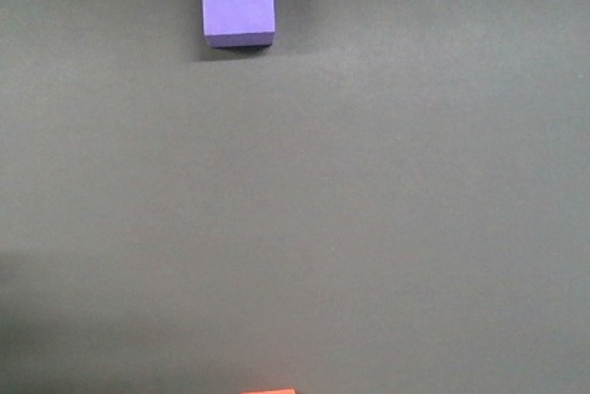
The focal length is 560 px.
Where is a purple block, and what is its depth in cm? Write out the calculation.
Pixel: (238, 6)
Edge pixels: (202, 5), (272, 1)
Apparent span = sqrt((272 - 202)**2 + (5 - 1)**2) = 70 px
Physical span ~ 6.0 cm
Distance from the camera = focal length * physical span / apparent span = 560 * 6.0 / 70 = 48.0 cm
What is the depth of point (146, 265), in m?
0.571
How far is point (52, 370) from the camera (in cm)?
59.2
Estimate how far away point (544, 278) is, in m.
0.563
